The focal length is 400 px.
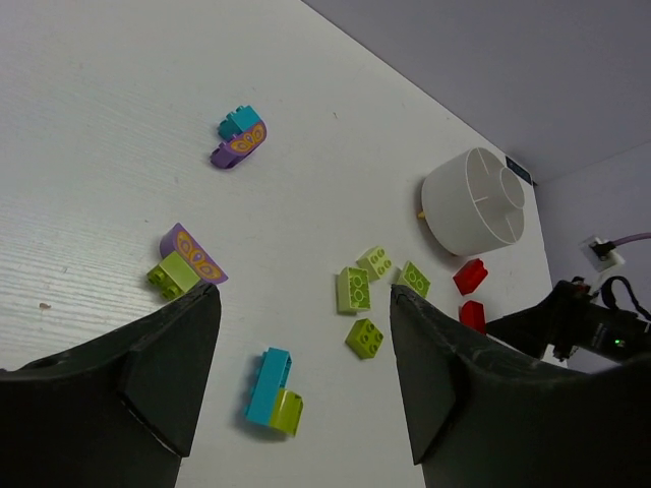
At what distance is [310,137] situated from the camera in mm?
505

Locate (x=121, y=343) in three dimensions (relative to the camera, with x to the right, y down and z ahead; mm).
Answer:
(-43, 21, 88)

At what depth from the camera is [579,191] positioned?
0.890m

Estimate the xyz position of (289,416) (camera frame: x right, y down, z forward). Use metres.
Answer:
(-0.024, 0.143, 0.337)

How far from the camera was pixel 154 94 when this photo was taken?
38.6 cm

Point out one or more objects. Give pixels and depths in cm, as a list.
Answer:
- table [302, 296]: 42.6 cm

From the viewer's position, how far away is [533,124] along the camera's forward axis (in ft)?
2.581

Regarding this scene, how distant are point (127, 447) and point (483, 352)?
0.245ft

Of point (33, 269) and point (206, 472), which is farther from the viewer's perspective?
point (206, 472)

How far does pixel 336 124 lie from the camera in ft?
1.780

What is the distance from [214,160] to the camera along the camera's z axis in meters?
0.399

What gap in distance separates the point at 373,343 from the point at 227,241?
0.642ft

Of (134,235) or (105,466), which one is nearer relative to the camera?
(105,466)

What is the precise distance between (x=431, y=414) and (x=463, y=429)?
0.066ft

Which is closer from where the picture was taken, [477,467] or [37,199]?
[477,467]

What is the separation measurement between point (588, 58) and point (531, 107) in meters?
0.117

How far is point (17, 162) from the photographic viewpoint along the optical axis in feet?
0.983

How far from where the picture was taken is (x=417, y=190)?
61.6cm
